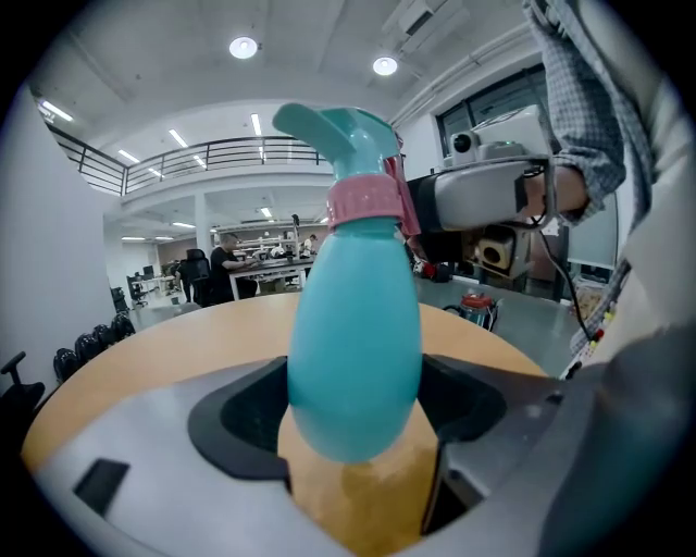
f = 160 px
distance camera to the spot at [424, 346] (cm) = 24.4
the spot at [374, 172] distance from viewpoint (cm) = 5.9
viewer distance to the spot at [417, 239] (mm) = 122
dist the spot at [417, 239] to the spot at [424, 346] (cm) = 19.9
